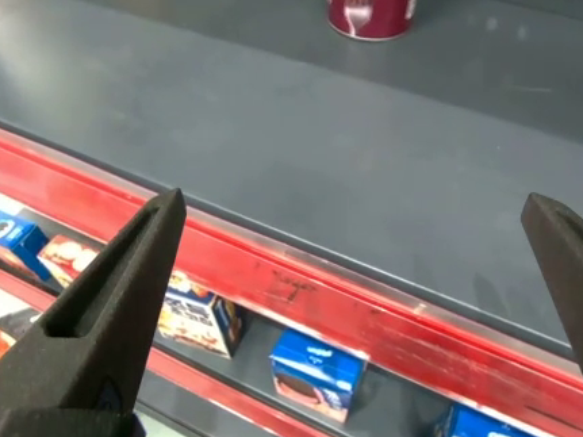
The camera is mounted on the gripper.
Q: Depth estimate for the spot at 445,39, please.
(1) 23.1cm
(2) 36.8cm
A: (2) 36.8cm
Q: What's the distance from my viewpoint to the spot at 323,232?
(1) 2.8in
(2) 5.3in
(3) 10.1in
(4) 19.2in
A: (3) 10.1in
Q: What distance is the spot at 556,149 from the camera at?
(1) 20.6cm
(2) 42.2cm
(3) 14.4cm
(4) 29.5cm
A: (4) 29.5cm
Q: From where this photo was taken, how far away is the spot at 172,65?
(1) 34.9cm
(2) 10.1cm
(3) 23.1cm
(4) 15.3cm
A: (1) 34.9cm
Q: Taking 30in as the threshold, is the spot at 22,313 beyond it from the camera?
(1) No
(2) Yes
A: (2) Yes
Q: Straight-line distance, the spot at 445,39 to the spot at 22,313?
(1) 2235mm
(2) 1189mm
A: (2) 1189mm
